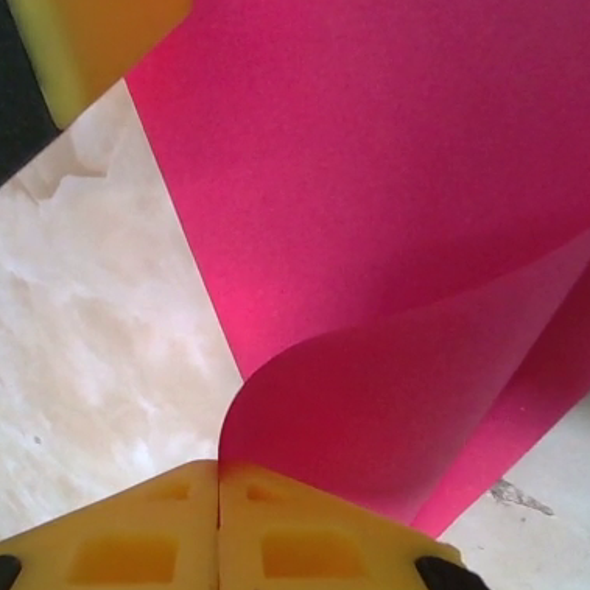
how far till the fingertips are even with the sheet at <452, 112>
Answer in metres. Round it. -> Around 0.02 metres forward.
